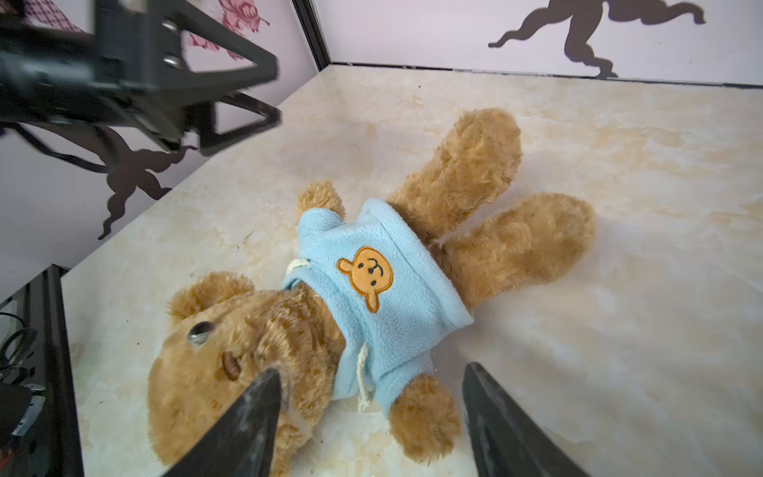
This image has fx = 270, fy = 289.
(1) Ignoring left-right and up-down, how far ahead of the fingers along the gripper's pointing direction is the light-blue shirt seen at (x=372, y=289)? A rough figure will do.
Solution: 7cm
(2) Ignoring left-right and up-down, how far ahead of the fingers along the gripper's pointing direction is the teddy bear? A rough figure will do.
Solution: 5cm
(3) The teddy bear, relative to the gripper: left side or right side?
Solution: left
